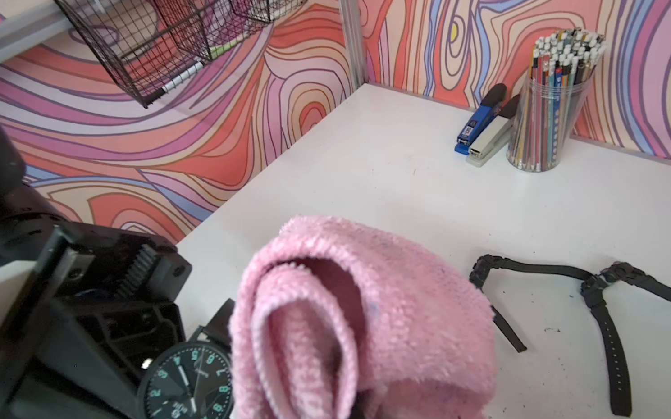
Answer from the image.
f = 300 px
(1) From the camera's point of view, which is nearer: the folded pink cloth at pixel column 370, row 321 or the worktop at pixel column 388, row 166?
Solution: The folded pink cloth
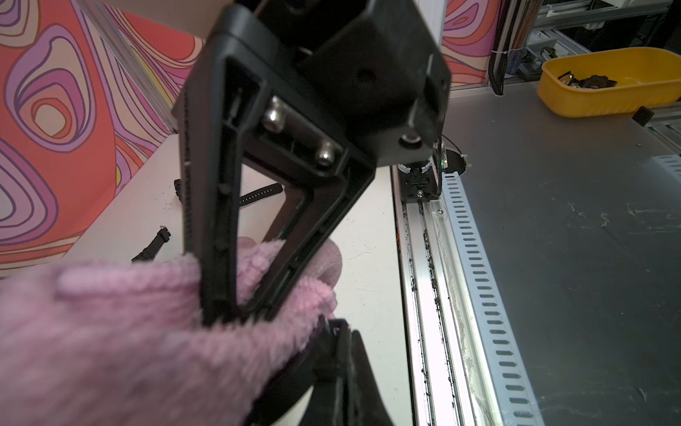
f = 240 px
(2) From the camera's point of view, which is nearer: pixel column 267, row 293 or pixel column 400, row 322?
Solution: Pixel column 267, row 293
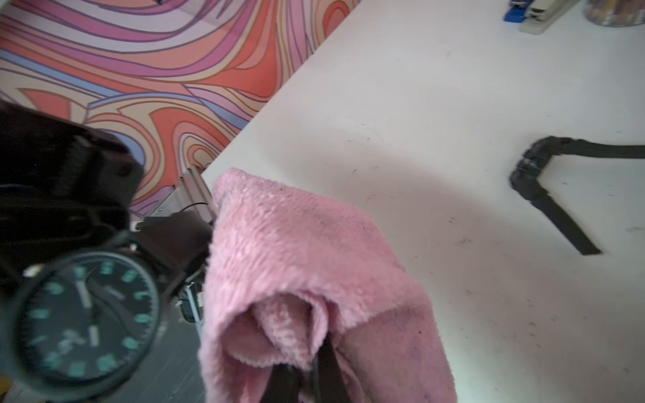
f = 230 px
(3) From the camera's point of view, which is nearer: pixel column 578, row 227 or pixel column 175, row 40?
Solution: Pixel column 578, row 227
